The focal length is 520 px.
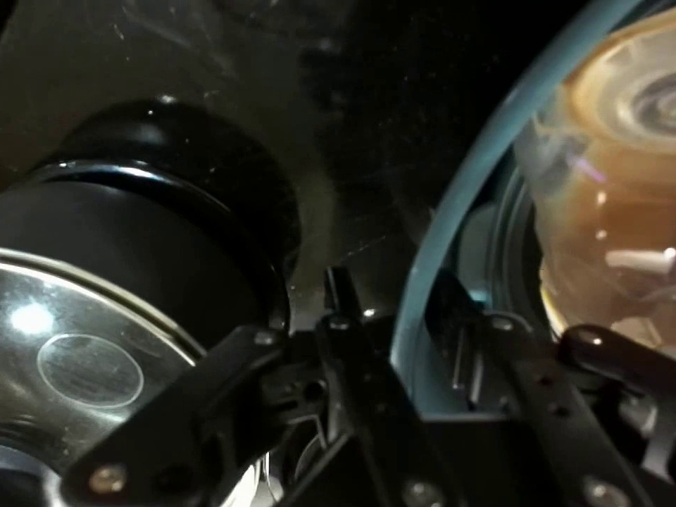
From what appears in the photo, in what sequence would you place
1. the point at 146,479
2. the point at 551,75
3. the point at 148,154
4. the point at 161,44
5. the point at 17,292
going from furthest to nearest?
the point at 148,154 > the point at 161,44 > the point at 17,292 > the point at 551,75 > the point at 146,479

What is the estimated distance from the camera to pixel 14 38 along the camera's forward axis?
22.3cm

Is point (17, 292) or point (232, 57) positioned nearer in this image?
point (17, 292)

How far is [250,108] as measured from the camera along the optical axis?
238mm

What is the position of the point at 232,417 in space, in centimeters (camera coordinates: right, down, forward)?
(-2.1, 3.3, 10.1)

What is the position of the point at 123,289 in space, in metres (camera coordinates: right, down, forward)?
(-0.075, 0.013, 0.174)

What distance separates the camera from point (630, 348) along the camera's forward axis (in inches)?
4.83

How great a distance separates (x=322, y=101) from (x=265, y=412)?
0.521 ft

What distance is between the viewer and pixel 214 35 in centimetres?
22.2

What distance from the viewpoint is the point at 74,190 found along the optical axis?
22.3 cm

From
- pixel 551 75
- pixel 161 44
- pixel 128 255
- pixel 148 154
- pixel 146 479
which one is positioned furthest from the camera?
pixel 148 154

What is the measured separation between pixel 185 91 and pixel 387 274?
0.138 meters

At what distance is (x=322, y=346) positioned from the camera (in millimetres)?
121

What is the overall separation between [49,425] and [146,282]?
0.065 m

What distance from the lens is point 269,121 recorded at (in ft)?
0.790

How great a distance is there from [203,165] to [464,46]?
0.131 m

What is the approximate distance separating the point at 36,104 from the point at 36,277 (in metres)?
0.117

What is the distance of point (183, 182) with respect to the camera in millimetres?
255

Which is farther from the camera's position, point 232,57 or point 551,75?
point 232,57

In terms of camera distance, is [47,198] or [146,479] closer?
[146,479]

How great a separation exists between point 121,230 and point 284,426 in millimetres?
124

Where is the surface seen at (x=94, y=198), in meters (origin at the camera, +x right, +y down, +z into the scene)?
(-0.106, -0.024, 0.218)

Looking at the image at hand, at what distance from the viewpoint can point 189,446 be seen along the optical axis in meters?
0.087
